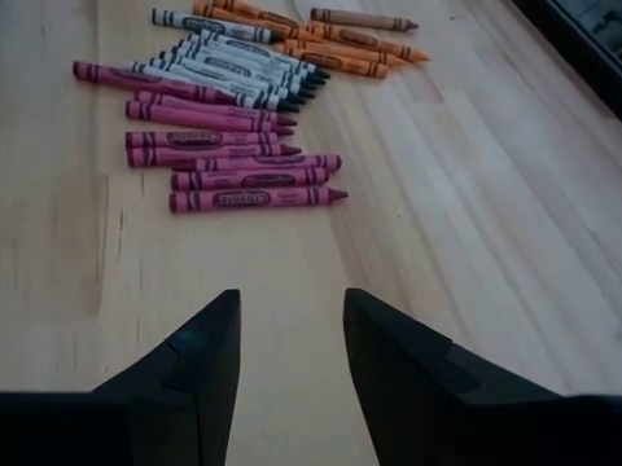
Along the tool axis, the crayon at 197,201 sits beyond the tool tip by nine centimetres.
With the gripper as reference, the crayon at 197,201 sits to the left.
